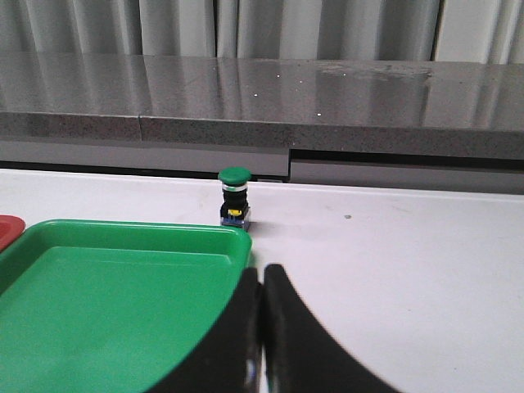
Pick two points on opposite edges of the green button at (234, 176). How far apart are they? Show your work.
Actual span ≈ 3.6 cm
Opposite edges: (219, 176), (250, 176)
Span in pixels = 250 − 219 = 31 px
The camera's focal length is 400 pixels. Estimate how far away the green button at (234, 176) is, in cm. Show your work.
Depth = focal length × actual span ÷ span in pixels = 400 × 3.6 ÷ 31 = 46.5 cm
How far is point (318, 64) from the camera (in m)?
1.03
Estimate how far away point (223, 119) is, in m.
0.58
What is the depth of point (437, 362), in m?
0.31
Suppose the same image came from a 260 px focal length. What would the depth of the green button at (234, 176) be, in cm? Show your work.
Depth = focal length × actual span ÷ span in pixels = 260 × 3.6 ÷ 31 = 30.2 cm
